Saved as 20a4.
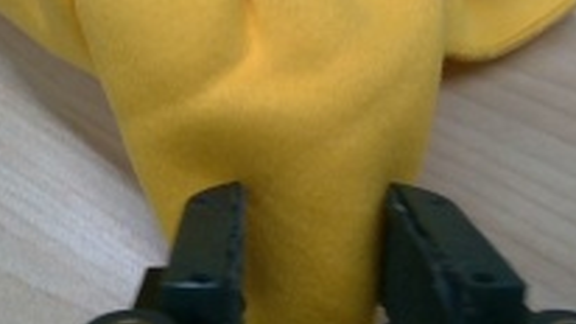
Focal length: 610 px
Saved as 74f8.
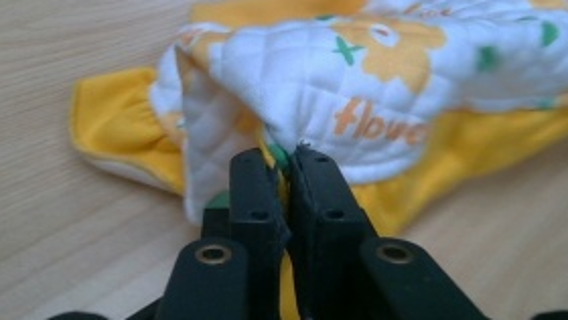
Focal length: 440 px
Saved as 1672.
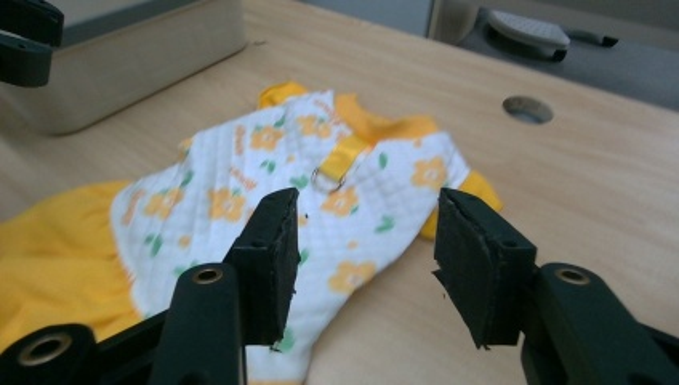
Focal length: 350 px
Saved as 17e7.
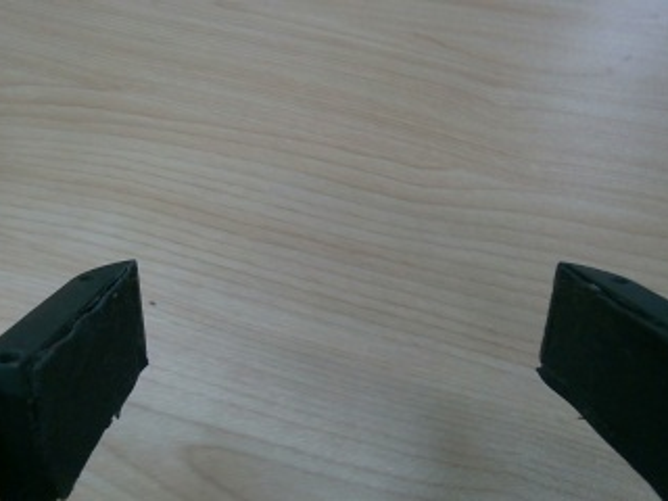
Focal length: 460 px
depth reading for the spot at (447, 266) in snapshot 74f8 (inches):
7.3
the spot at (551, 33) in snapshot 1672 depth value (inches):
58.8
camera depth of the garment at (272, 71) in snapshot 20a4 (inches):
3.7
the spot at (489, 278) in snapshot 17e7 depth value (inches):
6.1
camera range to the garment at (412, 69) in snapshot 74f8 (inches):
5.0
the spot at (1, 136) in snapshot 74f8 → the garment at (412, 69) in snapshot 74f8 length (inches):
6.1
